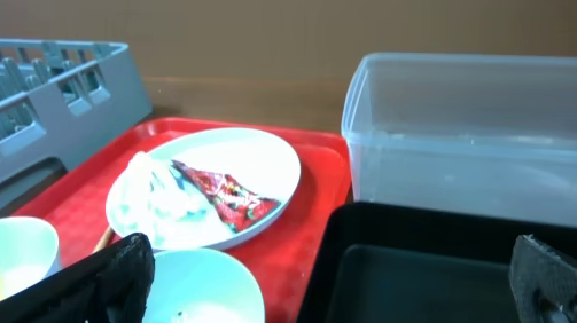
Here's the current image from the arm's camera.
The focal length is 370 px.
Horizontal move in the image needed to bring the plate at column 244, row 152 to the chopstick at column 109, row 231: left.
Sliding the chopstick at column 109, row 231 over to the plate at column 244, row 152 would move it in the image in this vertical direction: up.
